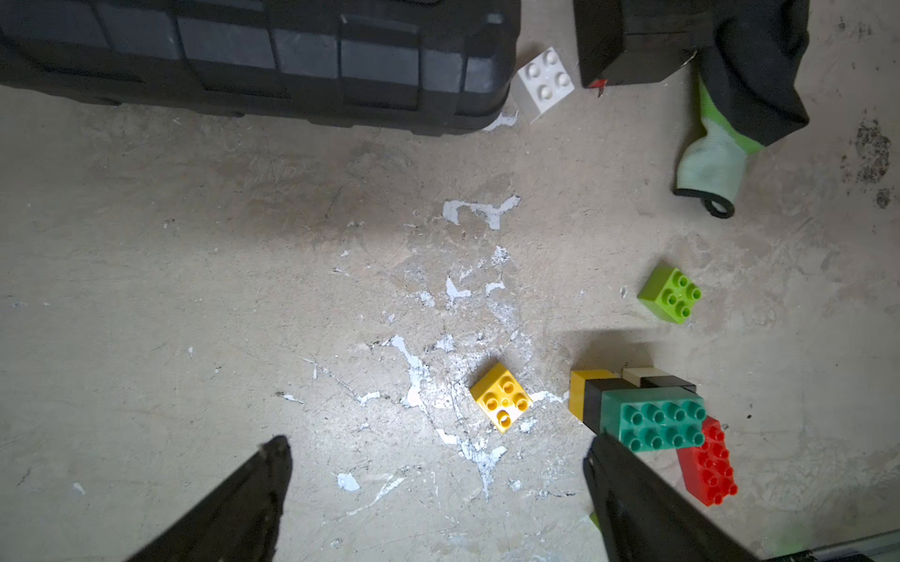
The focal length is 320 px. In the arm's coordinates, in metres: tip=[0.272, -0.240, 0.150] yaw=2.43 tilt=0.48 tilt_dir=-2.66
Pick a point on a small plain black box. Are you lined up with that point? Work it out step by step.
Small plain black box: at (623, 44)
Going straight down, the gripper lands at: (410, 344)
Offset right in the picture ≈ 0.133 m
Offset up in the picture ≈ 0.186 m
Picture right, in the arm's axes = (cos(yaw), sin(yaw)) = (cos(2.43), sin(2.43)) = (-0.757, 0.653)
Picture up, in the arm's axes = (-sin(yaw), cos(yaw)) = (-0.653, -0.757)
Move = offset right · picture right + offset up · picture up = 0.133 · (-0.757, 0.653) + 0.186 · (-0.653, -0.757) = (-0.222, -0.054) m
Goal = tip + move = (0.272, -0.240) + (-0.222, -0.054) = (0.050, -0.294) m
Length of the move = √((-0.222)² + (-0.054)²) = 0.228 m
Lined up (within 0.02 m)? 0.228 ≥ 0.02, so no
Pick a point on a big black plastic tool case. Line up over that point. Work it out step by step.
Big black plastic tool case: at (253, 63)
Going straight down, the gripper lands at: (410, 344)
Offset right in the picture ≈ -0.075 m
Offset up in the picture ≈ 0.140 m
Picture right, in the arm's axes = (cos(yaw), sin(yaw)) = (cos(2.43), sin(2.43)) = (-0.757, 0.653)
Picture up, in the arm's axes = (-sin(yaw), cos(yaw)) = (-0.653, -0.757)
Move = offset right · picture right + offset up · picture up = -0.075 · (-0.757, 0.653) + 0.140 · (-0.653, -0.757) = (-0.035, -0.155) m
Goal = tip + move = (0.272, -0.240) + (-0.035, -0.155) = (0.237, -0.395) m
Length of the move = √((-0.035)² + (-0.155)²) = 0.159 m
Lined up already (within 0.02 m)? 0.159 ≥ 0.02, so no
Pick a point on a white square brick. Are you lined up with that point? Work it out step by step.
White square brick: at (545, 82)
Going straight down, the gripper lands at: (410, 344)
Offset right in the picture ≈ 0.093 m
Offset up in the picture ≈ 0.174 m
Picture right, in the arm's axes = (cos(yaw), sin(yaw)) = (cos(2.43), sin(2.43)) = (-0.757, 0.653)
Picture up, in the arm's axes = (-sin(yaw), cos(yaw)) = (-0.653, -0.757)
Move = offset right · picture right + offset up · picture up = 0.093 · (-0.757, 0.653) + 0.174 · (-0.653, -0.757) = (-0.184, -0.071) m
Goal = tip + move = (0.272, -0.240) + (-0.184, -0.071) = (0.088, -0.311) m
Length of the move = √((-0.184)² + (-0.071)²) = 0.197 m
Lined up (within 0.02 m)? 0.197 ≥ 0.02, so no
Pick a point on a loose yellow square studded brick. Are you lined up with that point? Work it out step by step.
Loose yellow square studded brick: at (501, 397)
Going straight down, the gripper lands at: (410, 344)
Offset right in the picture ≈ 0.063 m
Offset up in the picture ≈ -0.035 m
Picture right, in the arm's axes = (cos(yaw), sin(yaw)) = (cos(2.43), sin(2.43)) = (-0.757, 0.653)
Picture up, in the arm's axes = (-sin(yaw), cos(yaw)) = (-0.653, -0.757)
Move = offset right · picture right + offset up · picture up = 0.063 · (-0.757, 0.653) + (-0.035) · (-0.653, -0.757) = (-0.025, 0.068) m
Goal = tip + move = (0.272, -0.240) + (-0.025, 0.068) = (0.247, -0.172) m
Length of the move = √((-0.025)² + 0.068²) = 0.072 m
Lined up (within 0.02 m)? 0.072 ≥ 0.02, so no
